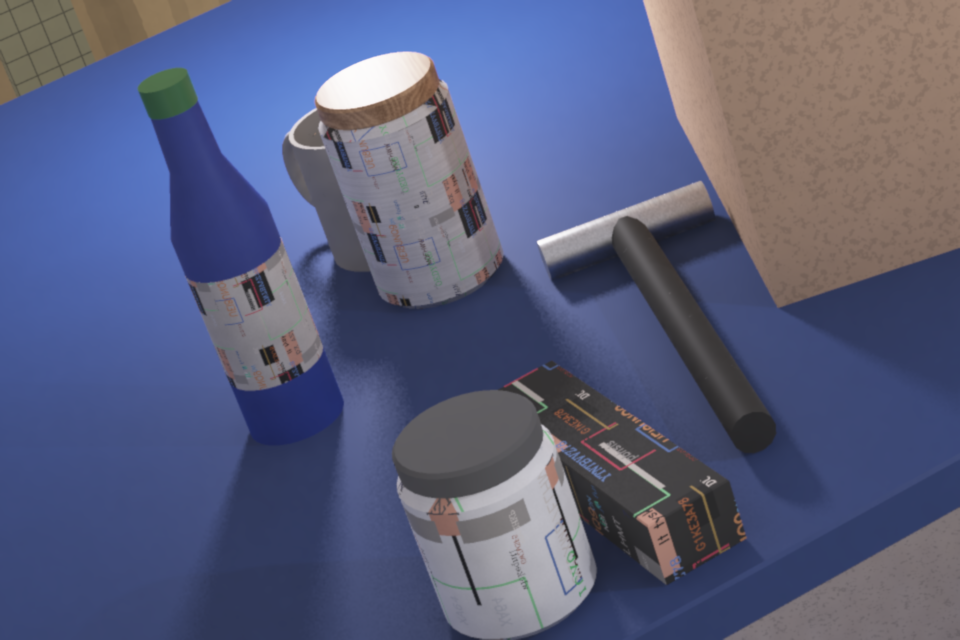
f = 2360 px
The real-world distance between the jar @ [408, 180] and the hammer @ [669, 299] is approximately 0.6 ft.
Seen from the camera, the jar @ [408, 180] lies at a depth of 4.8 ft.
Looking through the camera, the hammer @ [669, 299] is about 4.5 ft away.
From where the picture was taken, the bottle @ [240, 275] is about 4.4 ft away.
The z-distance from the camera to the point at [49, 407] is 5.1 ft.
